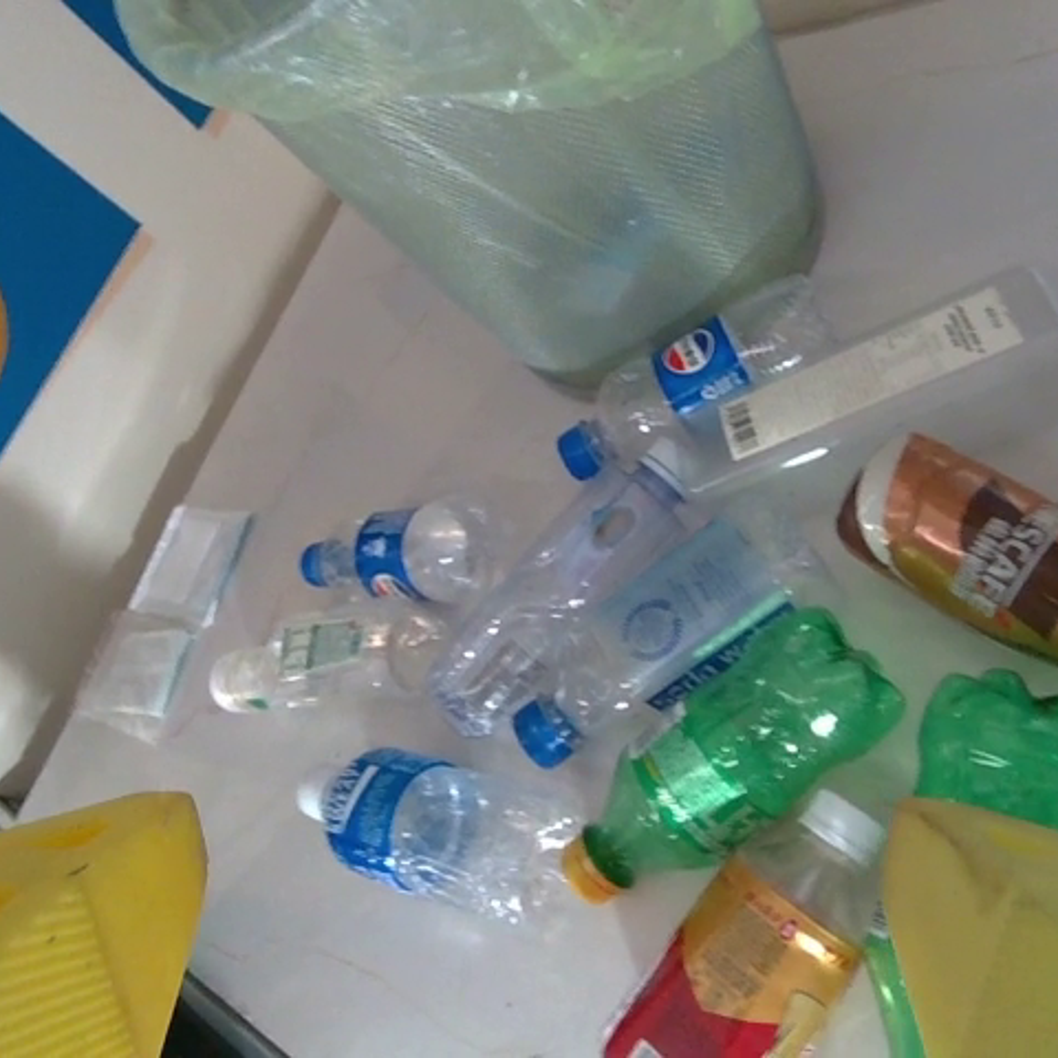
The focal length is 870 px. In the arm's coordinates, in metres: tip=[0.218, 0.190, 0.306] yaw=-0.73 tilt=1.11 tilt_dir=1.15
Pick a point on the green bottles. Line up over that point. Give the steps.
Green bottles: at (768, 739)
Spot straight below the gripper: (969, 999)
Error right in the image ≈ -0.043 m
Error up in the image ≈ 0.087 m
Image right, in the arm's axes = (cos(yaw), sin(yaw)) = (cos(-0.73), sin(-0.73)) = (0.745, -0.667)
Image up, in the arm's axes = (-sin(yaw), cos(yaw)) = (0.667, 0.745)
Move = error right · image right + error up · image up = -0.043 · (0.745, -0.667) + 0.087 · (0.667, 0.745) = (0.026, 0.093) m
New position = tip + move = (0.218, 0.190) + (0.026, 0.093) = (0.244, 0.283) m
Length of the move = √(0.026² + 0.093²) = 0.097 m
Lined up before the move (within 0.02 m)? 0.097 ≥ 0.02, so no
